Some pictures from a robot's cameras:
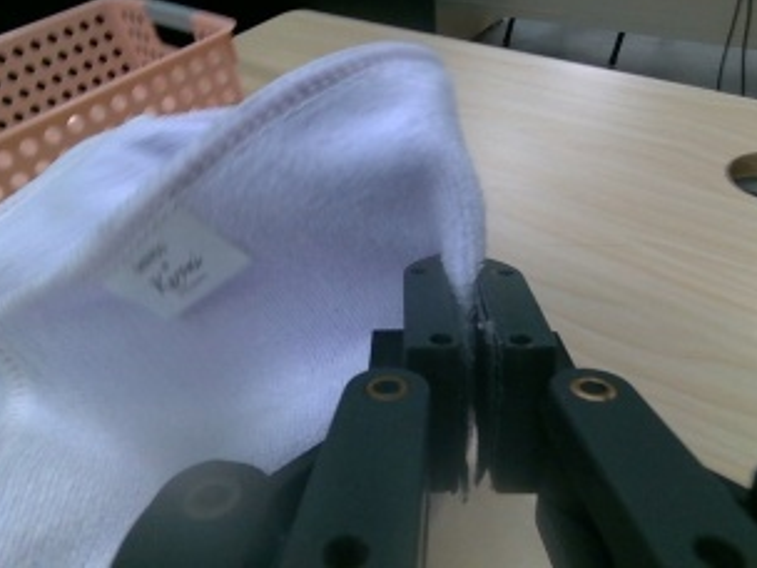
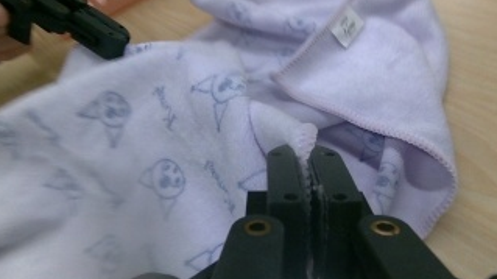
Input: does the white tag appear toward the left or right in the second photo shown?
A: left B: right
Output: B
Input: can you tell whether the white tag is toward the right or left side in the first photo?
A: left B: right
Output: A
